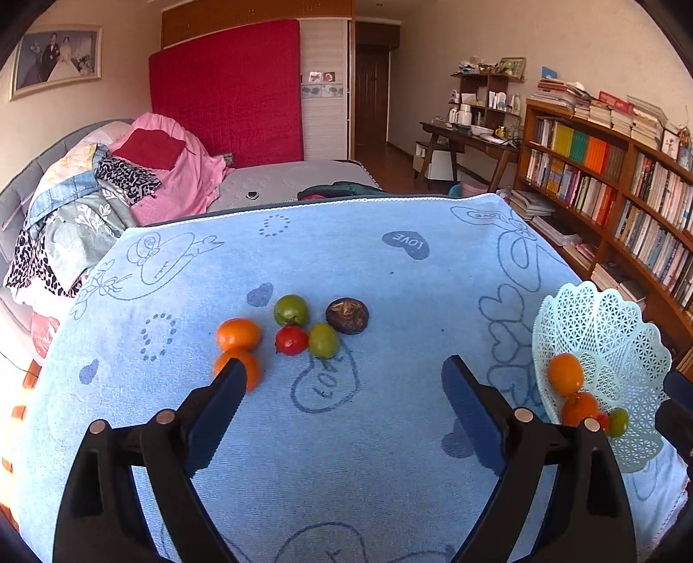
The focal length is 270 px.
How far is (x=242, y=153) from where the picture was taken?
2.576 metres

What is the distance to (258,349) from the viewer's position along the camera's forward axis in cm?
24.2

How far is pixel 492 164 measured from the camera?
200.4cm

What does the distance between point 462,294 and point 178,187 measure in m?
1.424

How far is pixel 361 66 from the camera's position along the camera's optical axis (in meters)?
4.018

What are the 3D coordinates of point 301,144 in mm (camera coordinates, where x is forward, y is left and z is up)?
(2707, 496, 1512)

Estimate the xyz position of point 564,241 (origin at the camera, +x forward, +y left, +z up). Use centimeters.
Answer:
(118.9, -126.6, 23.6)

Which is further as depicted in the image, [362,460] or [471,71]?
[471,71]

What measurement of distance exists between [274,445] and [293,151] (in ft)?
9.909

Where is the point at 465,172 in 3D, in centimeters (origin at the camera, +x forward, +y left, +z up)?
(240.0, -120.4, 110.2)

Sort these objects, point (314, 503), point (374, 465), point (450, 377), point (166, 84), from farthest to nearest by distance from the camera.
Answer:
point (166, 84) → point (374, 465) → point (314, 503) → point (450, 377)

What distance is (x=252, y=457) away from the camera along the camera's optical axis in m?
0.164

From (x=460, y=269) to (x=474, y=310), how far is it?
0.071 metres

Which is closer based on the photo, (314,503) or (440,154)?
(314,503)

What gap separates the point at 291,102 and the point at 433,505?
3114mm

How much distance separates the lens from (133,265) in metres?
0.328

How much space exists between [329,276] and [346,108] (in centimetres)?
328.0

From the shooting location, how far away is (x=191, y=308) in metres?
0.272

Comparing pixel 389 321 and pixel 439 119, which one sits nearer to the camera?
pixel 389 321

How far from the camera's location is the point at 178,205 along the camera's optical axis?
1.101 metres

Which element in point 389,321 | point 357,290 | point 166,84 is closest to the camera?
point 389,321

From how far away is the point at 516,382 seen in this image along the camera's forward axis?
0.692ft

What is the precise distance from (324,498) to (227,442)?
8.6 centimetres
